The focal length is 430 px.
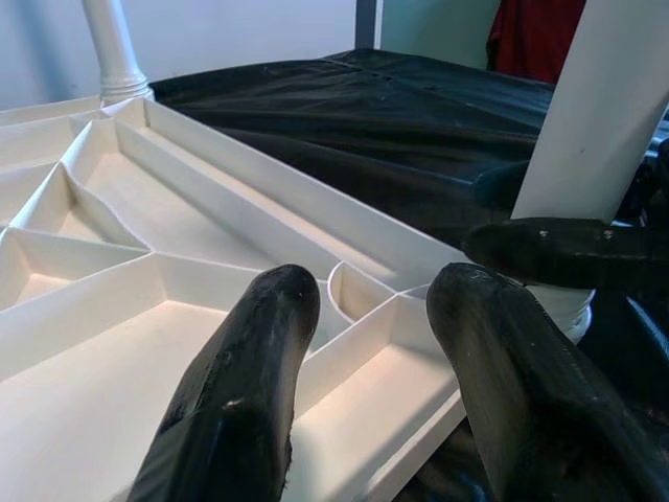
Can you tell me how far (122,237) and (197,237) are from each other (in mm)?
45

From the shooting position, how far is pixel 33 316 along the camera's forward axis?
175 mm

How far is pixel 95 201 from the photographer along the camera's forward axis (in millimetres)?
258

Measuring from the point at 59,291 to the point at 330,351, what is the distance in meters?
0.12

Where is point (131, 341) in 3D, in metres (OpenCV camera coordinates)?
(-0.097, 0.041, 0.196)

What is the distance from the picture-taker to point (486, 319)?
0.07 meters

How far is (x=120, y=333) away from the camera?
20.0 centimetres

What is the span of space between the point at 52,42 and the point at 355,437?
55.6cm

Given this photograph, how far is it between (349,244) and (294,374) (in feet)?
0.57

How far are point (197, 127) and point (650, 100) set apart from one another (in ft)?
1.04

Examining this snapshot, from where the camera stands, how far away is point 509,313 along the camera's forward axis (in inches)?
2.77

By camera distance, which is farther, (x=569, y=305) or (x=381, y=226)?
(x=381, y=226)

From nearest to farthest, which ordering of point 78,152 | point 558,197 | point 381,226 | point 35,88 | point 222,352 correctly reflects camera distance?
point 222,352 < point 558,197 < point 381,226 < point 78,152 < point 35,88

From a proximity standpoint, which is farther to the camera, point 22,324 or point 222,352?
point 22,324

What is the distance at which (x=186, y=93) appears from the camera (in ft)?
2.00

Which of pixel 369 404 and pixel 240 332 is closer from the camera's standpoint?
pixel 240 332

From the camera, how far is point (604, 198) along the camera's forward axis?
0.15m

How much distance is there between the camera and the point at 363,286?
20.1 centimetres

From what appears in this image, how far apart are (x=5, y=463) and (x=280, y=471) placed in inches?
5.39

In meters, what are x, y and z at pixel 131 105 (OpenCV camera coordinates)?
(-0.205, -0.146, 0.413)

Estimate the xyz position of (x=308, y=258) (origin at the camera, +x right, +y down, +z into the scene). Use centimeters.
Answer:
(-1.6, 0.3, 22.6)

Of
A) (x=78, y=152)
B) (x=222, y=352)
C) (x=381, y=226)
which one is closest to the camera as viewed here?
(x=222, y=352)

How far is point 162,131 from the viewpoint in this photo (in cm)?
40.2
